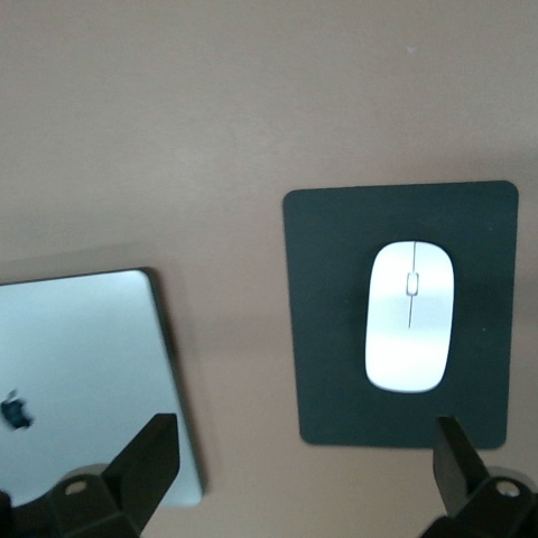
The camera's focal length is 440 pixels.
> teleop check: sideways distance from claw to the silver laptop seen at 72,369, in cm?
21 centimeters to the left, roughly.
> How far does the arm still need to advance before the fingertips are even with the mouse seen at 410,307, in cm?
Around 13 centimeters forward.
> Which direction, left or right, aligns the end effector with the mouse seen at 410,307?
Right!
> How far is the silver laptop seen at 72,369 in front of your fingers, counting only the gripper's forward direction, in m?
0.19 meters.
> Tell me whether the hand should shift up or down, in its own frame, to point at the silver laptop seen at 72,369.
The gripper should go down.
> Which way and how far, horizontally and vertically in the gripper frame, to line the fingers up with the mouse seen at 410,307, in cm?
Shift 6 centimeters to the right and 3 centimeters up.
